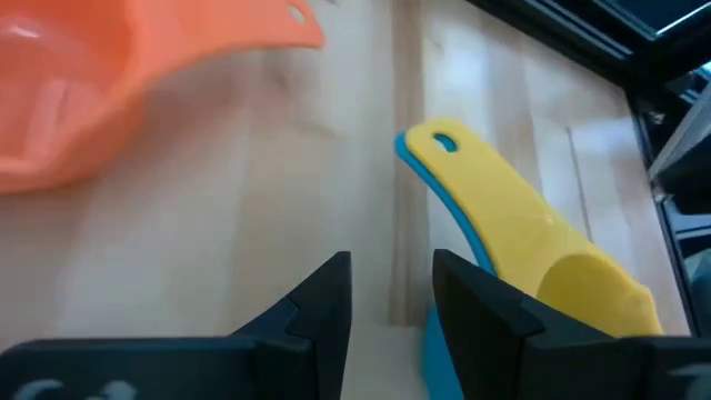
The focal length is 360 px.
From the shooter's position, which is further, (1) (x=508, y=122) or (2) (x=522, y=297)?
(1) (x=508, y=122)

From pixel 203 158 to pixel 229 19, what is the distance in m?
0.049

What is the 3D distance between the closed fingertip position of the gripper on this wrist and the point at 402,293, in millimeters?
53

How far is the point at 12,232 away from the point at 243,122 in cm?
8.0

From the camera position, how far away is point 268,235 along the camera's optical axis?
137 millimetres

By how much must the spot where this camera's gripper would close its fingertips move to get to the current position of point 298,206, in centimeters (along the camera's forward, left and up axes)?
(3.7, 3.5, 1.8)

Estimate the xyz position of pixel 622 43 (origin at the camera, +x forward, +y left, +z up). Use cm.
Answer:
(31.6, -23.4, 14.2)

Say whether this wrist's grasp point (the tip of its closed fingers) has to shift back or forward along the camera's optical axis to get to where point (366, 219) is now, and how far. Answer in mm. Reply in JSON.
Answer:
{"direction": "forward", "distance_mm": 51}

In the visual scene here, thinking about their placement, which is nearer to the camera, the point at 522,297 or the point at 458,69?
the point at 522,297

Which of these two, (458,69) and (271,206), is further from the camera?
(458,69)

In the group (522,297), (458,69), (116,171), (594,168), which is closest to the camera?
(522,297)

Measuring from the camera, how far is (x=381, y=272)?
0.156 meters

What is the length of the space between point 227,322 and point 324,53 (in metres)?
0.131

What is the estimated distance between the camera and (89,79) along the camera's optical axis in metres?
0.121

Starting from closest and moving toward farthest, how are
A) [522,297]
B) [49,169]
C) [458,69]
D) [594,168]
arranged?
[522,297] < [49,169] < [458,69] < [594,168]

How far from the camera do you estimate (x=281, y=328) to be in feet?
0.201

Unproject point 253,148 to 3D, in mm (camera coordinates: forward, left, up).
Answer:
(145, 42, 22)

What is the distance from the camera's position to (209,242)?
0.126 metres

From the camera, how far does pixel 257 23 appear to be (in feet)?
0.410

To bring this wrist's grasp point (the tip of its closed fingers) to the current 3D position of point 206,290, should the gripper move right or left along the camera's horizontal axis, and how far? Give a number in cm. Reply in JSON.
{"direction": "left", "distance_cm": 6.2}

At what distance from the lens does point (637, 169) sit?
306 mm

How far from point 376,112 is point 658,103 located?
0.310m

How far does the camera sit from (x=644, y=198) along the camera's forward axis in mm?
298

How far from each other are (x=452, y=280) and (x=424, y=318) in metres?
0.078

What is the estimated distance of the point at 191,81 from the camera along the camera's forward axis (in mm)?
141

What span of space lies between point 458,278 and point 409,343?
0.260 feet

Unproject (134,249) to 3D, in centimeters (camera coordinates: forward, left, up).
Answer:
(11.5, 7.2, -1.5)
